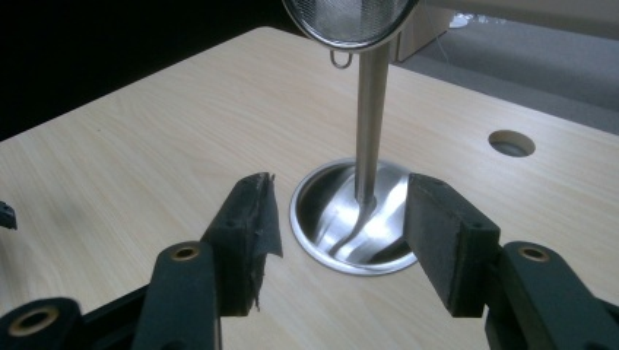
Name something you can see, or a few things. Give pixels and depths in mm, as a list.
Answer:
- strainer (351, 22): 185 mm

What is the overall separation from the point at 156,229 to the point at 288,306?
16.2cm

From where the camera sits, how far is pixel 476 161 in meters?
0.36

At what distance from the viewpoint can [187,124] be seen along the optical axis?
0.45 m

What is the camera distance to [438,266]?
0.08 m

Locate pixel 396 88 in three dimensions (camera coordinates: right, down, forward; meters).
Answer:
(0.134, -0.133, 0.481)

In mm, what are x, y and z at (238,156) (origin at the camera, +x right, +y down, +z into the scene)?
(-86, -24, 393)

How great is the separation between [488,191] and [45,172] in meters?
0.53

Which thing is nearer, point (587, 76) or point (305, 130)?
point (305, 130)

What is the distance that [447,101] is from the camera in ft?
1.48

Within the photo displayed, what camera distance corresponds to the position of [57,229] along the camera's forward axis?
334mm

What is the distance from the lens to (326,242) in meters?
0.30

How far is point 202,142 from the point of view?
0.42 metres

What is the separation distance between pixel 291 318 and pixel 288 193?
0.13m

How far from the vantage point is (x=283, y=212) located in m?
0.33

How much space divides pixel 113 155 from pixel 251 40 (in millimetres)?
365

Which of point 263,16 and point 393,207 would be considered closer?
point 393,207

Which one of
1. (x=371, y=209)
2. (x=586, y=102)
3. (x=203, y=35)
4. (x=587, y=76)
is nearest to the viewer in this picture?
(x=371, y=209)
